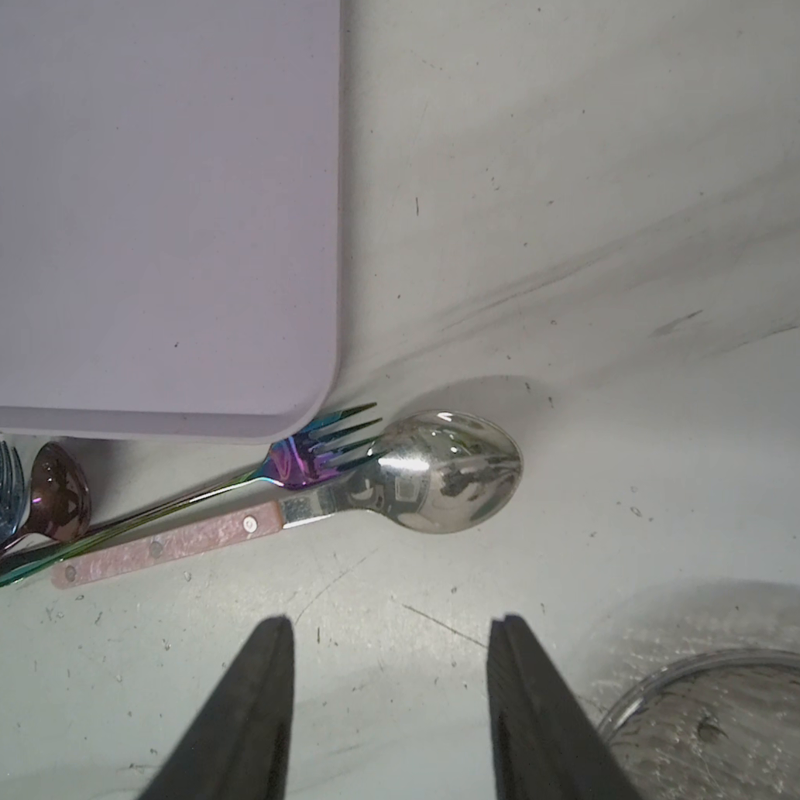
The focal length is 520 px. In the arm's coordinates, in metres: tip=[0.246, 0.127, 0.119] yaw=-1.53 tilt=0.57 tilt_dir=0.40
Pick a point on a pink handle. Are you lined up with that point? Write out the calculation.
Pink handle: at (442, 469)
Going straight down, the gripper lands at: (454, 525)
Offset right in the image ≈ -0.003 m
Offset up in the image ≈ 0.017 m
Image right, in the arm's axes = (cos(yaw), sin(yaw)) = (cos(-1.53), sin(-1.53)) = (0.041, -0.999)
Image up, in the arm's axes = (-sin(yaw), cos(yaw)) = (0.999, 0.041)
Move = offset right × image right + offset up × image up = -0.003 × (0.041, -0.999) + 0.017 × (0.999, 0.041) = (0.017, 0.004) m
Target = tip + move = (0.246, 0.127) + (0.017, 0.004) = (0.263, 0.131) m
Distance to move = √(0.017² + 0.004²) = 0.017 m
Lined up (within 0.02 m)? 0.017 < 0.02, so yes
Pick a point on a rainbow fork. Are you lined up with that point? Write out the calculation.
Rainbow fork: at (313, 448)
Going straight down, the gripper lands at: (454, 525)
Offset right in the image ≈ -0.057 m
Offset up in the image ≈ 0.020 m
Image right, in the arm's axes = (cos(yaw), sin(yaw)) = (cos(-1.53), sin(-1.53)) = (0.041, -0.999)
Image up, in the arm's axes = (-sin(yaw), cos(yaw)) = (0.999, 0.041)
Move = offset right × image right + offset up × image up = -0.057 × (0.041, -0.999) + 0.020 × (0.999, 0.041) = (0.018, 0.058) m
Target = tip + move = (0.246, 0.127) + (0.018, 0.058) = (0.264, 0.185) m
Distance to move = √(0.018² + 0.058²) = 0.061 m
Lined up (within 0.02 m)? 0.061 ≥ 0.02, so no
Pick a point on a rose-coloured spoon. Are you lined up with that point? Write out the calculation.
Rose-coloured spoon: at (61, 491)
Going straight down, the gripper lands at: (454, 525)
Offset right in the image ≈ -0.169 m
Offset up in the image ≈ 0.000 m
Image right, in the arm's axes = (cos(yaw), sin(yaw)) = (cos(-1.53), sin(-1.53)) = (0.041, -0.999)
Image up, in the arm's axes = (-sin(yaw), cos(yaw)) = (0.999, 0.041)
Move = offset right × image right + offset up × image up = -0.169 × (0.041, -0.999) + 0.000 × (0.999, 0.041) = (-0.007, 0.169) m
Target = tip + move = (0.246, 0.127) + (-0.007, 0.169) = (0.239, 0.296) m
Distance to move = √((-0.007)² + 0.169²) = 0.169 m
Lined up (within 0.02 m)? 0.169 ≥ 0.02, so no
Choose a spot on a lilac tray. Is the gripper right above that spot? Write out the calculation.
Lilac tray: at (72, 204)
Going straight down, the gripper lands at: (454, 525)
Offset right in the image ≈ -0.174 m
Offset up in the image ≈ 0.119 m
Image right, in the arm's axes = (cos(yaw), sin(yaw)) = (cos(-1.53), sin(-1.53)) = (0.041, -0.999)
Image up, in the arm's axes = (-sin(yaw), cos(yaw)) = (0.999, 0.041)
Move = offset right × image right + offset up × image up = -0.174 × (0.041, -0.999) + 0.119 × (0.999, 0.041) = (0.112, 0.179) m
Target = tip + move = (0.246, 0.127) + (0.112, 0.179) = (0.358, 0.306) m
Distance to move = √(0.112² + 0.179²) = 0.211 m
Lined up (within 0.02 m)? 0.211 ≥ 0.02, so no
